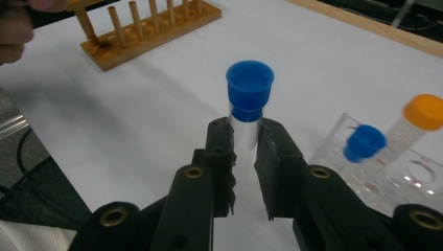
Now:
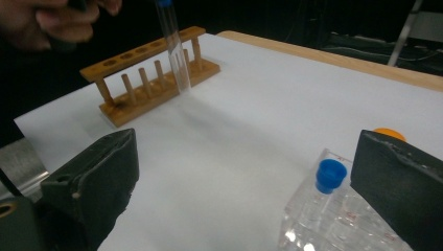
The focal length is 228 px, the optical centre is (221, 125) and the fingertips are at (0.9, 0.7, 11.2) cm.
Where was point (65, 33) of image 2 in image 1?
out of view
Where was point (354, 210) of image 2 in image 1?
[372, 181]
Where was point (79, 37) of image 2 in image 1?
out of view
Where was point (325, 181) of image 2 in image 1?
[358, 148]
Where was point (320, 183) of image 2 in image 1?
[351, 150]
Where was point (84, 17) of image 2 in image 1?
out of view
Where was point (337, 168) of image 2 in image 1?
[374, 135]
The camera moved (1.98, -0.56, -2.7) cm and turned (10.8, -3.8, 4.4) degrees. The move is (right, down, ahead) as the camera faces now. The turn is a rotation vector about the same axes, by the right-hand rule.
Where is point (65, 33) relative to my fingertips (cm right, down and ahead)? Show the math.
In image 1: out of view, so can't triangulate
Depth ≈ 21.1 cm
Right of the camera ≈ -14.6 cm
Down from the camera ≈ -8.5 cm
Offset = (right, down, depth) − fingertips = (-14.6, -8.5, 21.1) − (0.9, 0.7, 11.2) = (-15.5, -9.2, 9.9) cm
Between the fingers? no
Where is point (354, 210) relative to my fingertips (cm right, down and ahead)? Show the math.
In image 1: (372, 181)
Lens distortion: small
Corrected for the turn = (372, 181) rotated by (-10.8, 3.8, -4.4) degrees = (412, 219)
Parallax in x = 412 − 354 = 58 px
Pixels from centre = 412 − 221 = 191 px
Depth = (focal length × move right − pixels from centre × move ahead) ÷ parallax = (228 × 1.98 − 191 × (-2.7)) ÷ 58 = (451.44 − (-515.7)) ÷ 58 = 967.14 ÷ 58 = 16.7 cm
Right of the camera ≈ 9.9 cm
Down from the camera ≈ 6.3 cm
Offset = (right, down, depth) − fingertips = (9.9, 6.3, 16.7) − (0.9, 0.7, 11.2) = (9.0, 5.6, 5.5) cm
Between the fingers? no
